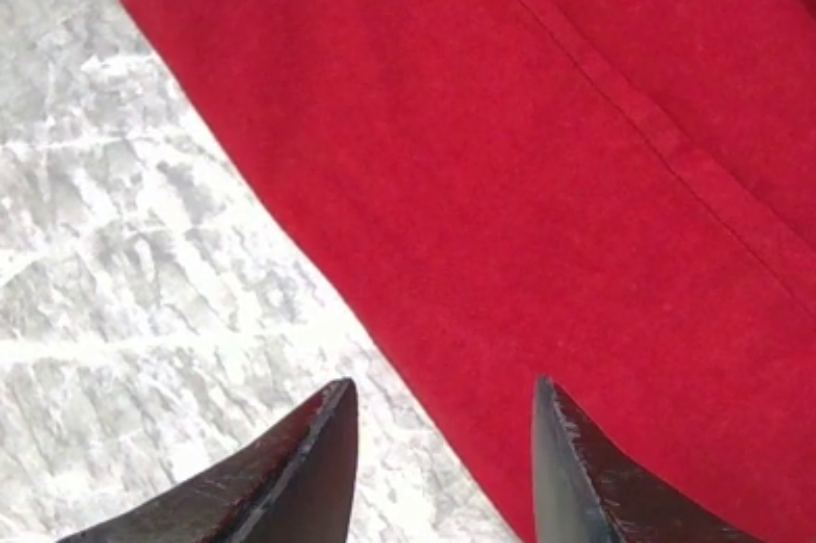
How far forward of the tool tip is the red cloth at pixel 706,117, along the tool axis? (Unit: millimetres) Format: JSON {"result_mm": 117}
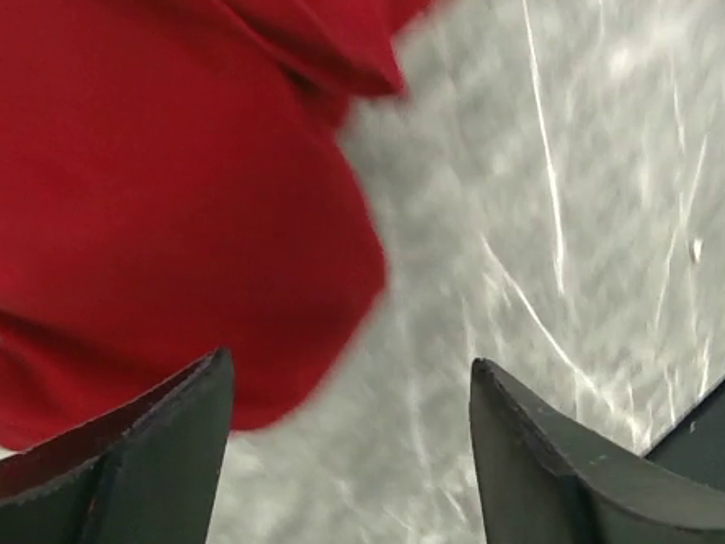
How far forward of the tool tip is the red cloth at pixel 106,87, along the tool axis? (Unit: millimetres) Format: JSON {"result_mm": 62}
